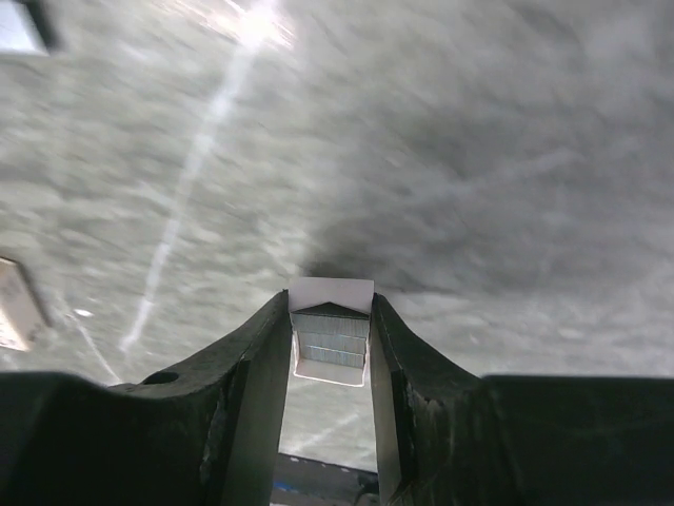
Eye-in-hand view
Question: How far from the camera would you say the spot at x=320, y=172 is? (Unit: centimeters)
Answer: The spot at x=320, y=172 sits about 12.4 cm away.

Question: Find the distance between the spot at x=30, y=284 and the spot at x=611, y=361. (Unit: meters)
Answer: approx 0.257 m

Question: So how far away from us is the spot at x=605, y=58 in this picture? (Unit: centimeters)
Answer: Close to 9.2 cm.

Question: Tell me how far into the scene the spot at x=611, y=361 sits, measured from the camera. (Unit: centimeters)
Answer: Roughly 16.8 cm.

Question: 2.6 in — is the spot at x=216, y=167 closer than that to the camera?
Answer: no

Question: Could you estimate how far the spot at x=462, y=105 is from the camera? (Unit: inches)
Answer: 4.1 in.

